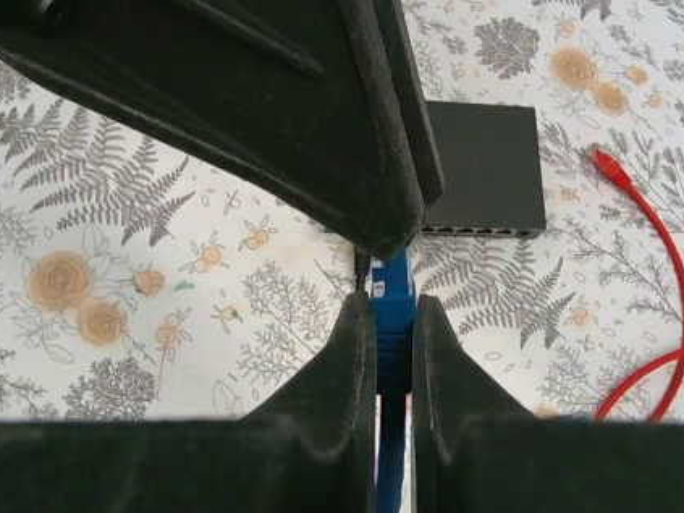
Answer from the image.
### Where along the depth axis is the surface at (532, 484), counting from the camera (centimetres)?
3.3

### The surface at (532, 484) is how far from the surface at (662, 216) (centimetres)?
51.2

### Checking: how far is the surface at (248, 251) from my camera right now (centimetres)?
45.5

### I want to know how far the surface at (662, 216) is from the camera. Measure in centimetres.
48.1

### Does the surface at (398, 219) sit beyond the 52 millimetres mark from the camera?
Yes.

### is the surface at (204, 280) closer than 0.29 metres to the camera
No.

